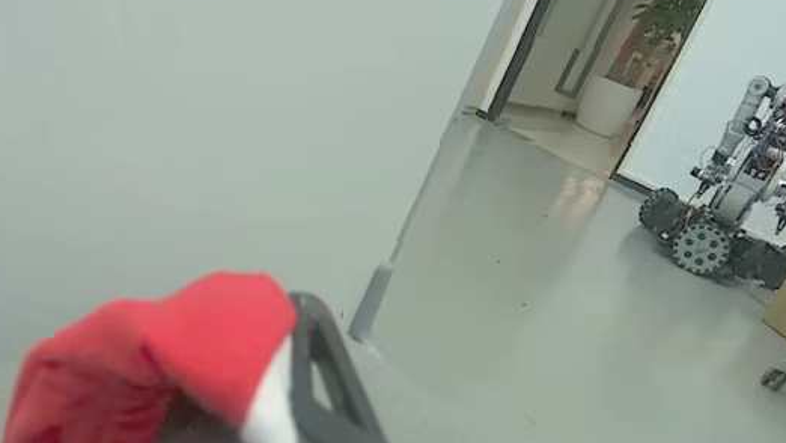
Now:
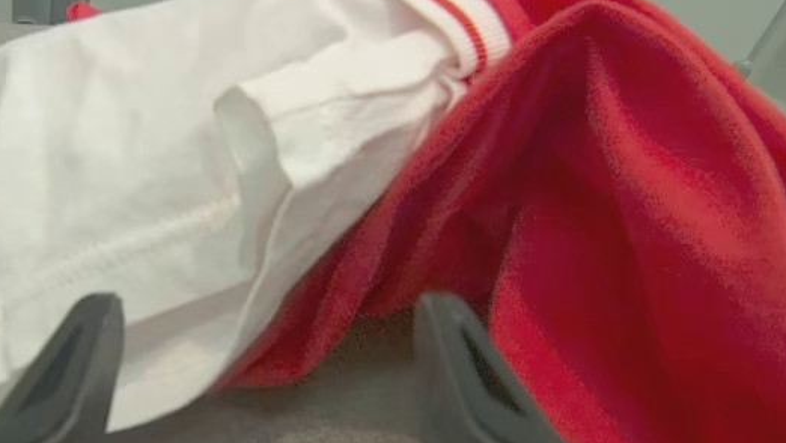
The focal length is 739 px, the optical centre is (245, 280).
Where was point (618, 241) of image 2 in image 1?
out of view
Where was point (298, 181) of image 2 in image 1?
out of view
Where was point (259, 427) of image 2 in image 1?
out of view
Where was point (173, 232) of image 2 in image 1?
out of view
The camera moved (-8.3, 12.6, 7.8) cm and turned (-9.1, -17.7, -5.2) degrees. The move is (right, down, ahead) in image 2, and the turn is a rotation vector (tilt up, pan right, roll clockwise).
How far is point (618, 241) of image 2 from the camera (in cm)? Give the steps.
Same point in image 1: out of view, so can't triangulate
Estimated depth ~ 13.5 cm
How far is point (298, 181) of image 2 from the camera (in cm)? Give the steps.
Same point in image 1: out of view, so can't triangulate
Estimated depth ~ 12.1 cm
